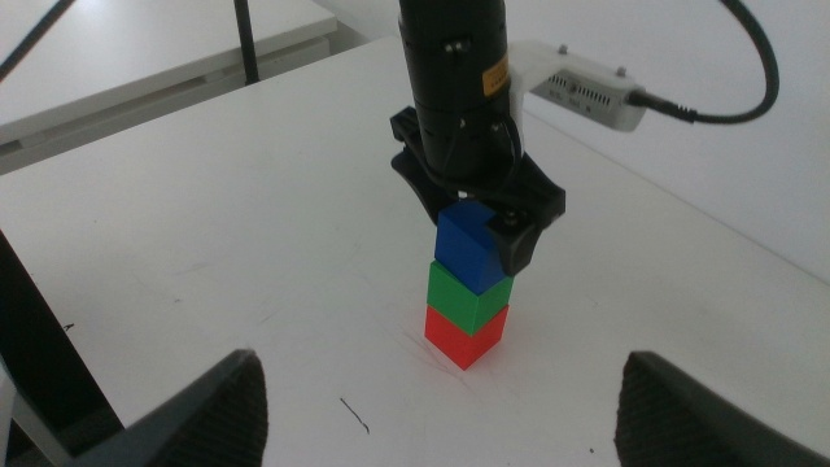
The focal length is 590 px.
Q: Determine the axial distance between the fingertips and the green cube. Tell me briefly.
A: About 30.9cm.
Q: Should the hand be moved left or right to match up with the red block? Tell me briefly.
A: The red block? right.
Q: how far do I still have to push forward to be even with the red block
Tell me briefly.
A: About 33.2cm.
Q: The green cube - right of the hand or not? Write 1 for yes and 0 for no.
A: 1
